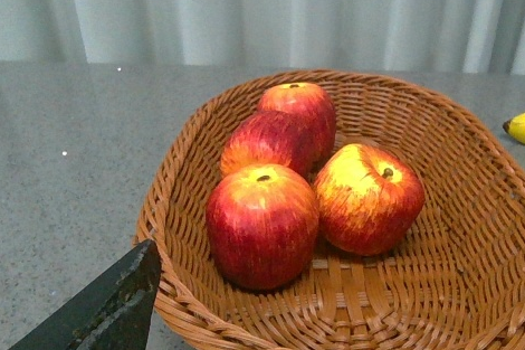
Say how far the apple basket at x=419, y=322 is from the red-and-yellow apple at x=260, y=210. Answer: 108 millimeters
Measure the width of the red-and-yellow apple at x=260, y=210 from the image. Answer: 62 millimeters
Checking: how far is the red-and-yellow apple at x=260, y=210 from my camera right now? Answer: 239 millimeters
